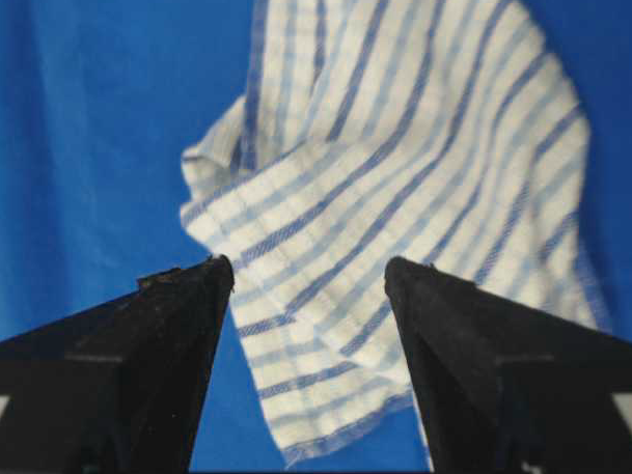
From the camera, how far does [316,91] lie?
0.293 metres

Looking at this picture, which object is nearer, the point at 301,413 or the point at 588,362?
the point at 588,362

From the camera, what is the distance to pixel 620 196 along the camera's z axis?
11.84 inches

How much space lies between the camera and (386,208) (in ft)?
0.943

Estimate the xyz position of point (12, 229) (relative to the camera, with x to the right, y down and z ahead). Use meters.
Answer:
(-0.130, -0.003, 0.289)

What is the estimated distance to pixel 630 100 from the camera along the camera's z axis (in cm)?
30.7

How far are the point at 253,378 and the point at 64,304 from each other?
3.40 inches

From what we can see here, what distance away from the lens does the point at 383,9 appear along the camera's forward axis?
296mm

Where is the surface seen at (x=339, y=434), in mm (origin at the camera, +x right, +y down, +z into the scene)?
(10, 83, 285)

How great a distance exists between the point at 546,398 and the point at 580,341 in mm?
18

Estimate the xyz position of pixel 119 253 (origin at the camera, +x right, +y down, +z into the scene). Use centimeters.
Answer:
(-8.4, 0.7, 28.9)

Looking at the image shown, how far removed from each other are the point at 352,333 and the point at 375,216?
51 mm

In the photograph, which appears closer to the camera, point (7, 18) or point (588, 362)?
point (588, 362)

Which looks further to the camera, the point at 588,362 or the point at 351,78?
the point at 351,78

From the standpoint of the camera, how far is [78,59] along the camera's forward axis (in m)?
0.299

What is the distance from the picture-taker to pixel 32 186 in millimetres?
291

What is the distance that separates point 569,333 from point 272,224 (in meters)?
0.203

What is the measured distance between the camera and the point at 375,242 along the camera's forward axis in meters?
0.289

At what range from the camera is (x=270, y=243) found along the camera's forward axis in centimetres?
28.7

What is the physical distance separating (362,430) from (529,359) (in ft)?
0.706
